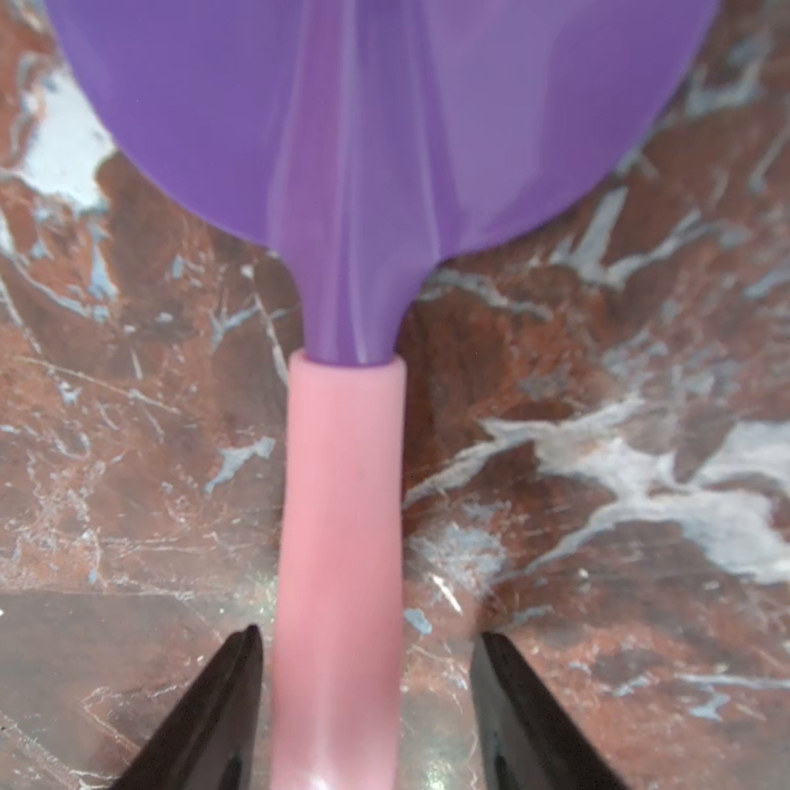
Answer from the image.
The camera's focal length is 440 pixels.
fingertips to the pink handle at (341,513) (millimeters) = 47
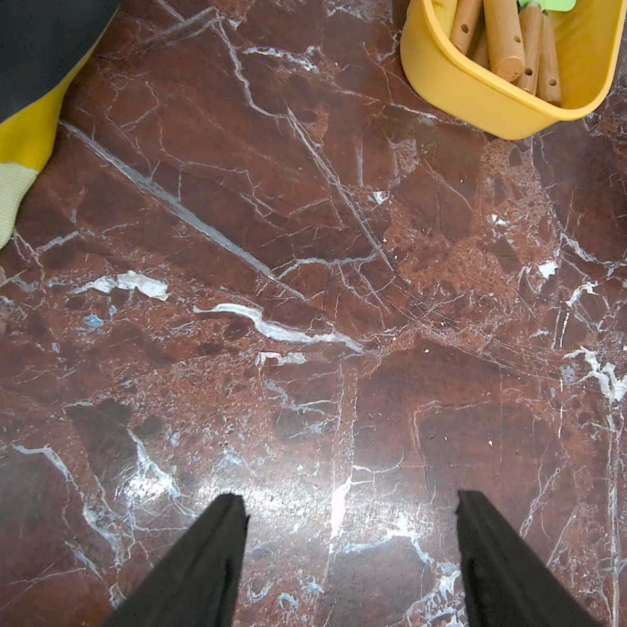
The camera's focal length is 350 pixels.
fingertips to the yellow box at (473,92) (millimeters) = 272
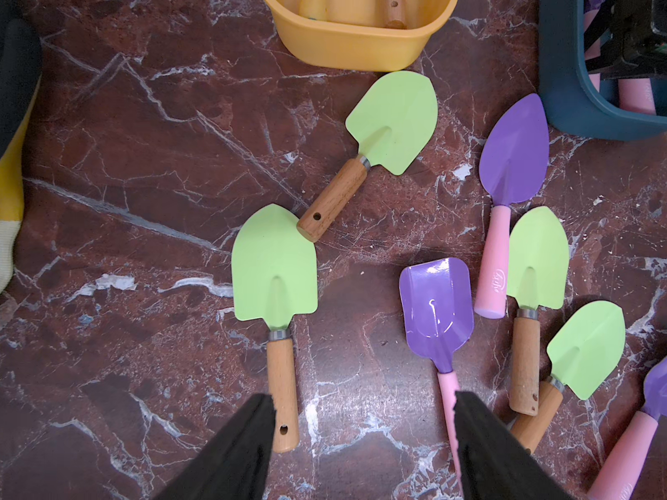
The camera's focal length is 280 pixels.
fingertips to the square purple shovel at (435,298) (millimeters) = 180
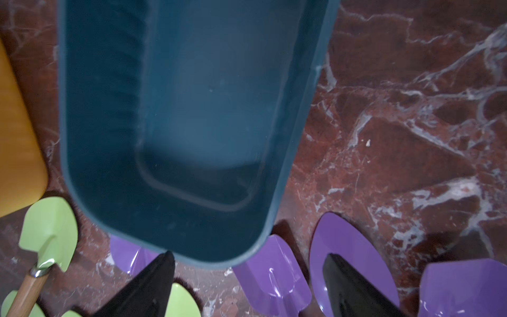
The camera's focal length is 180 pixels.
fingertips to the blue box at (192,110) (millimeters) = 137
